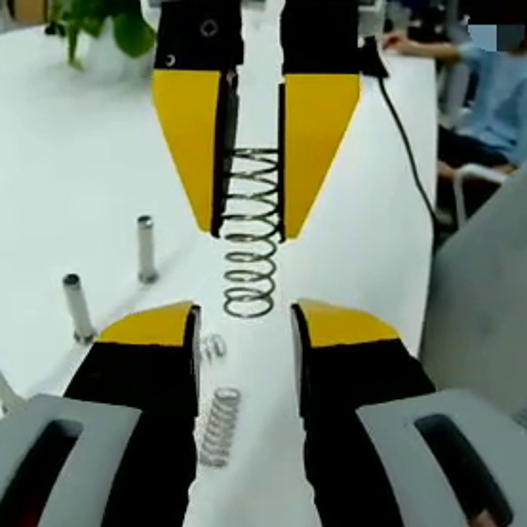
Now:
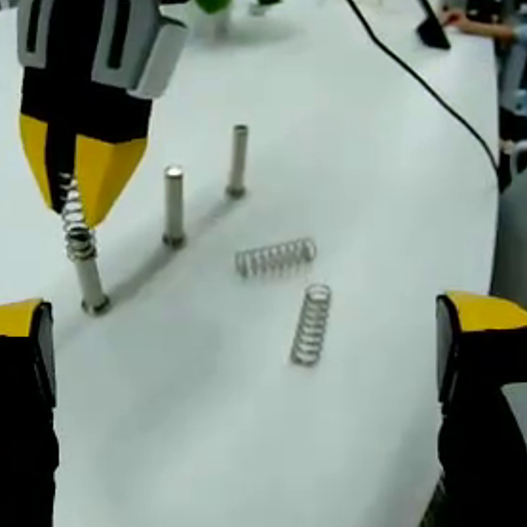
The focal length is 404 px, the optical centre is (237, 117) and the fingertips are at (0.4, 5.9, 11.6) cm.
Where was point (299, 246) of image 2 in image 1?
[209, 340]
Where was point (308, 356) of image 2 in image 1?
[217, 458]
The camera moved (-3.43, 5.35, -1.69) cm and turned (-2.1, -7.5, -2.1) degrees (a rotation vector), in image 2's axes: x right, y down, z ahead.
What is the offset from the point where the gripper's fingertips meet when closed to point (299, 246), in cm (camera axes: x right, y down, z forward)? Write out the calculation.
In image 1: (209, 340)
Lens distortion: too large to triangulate
Estimated depth ≈ 26.8 cm
Right of the camera ≈ 4.3 cm
Down from the camera ≈ 8.9 cm
Offset = (right, down, depth) - fingertips = (4.3, 8.9, 26.8) - (0.4, 5.9, 11.6) = (3.9, 3.0, 15.2) cm
Between the fingers? no
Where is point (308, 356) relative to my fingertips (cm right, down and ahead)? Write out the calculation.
In image 1: (217, 458)
Lens distortion: too large to triangulate
Estimated depth ≈ 18.7 cm
Right of the camera ≈ 3.7 cm
Down from the camera ≈ 12.8 cm
Offset = (right, down, depth) - fingertips = (3.7, 12.8, 18.7) - (0.4, 5.9, 11.6) = (3.3, 6.9, 7.1) cm
Between the fingers? no
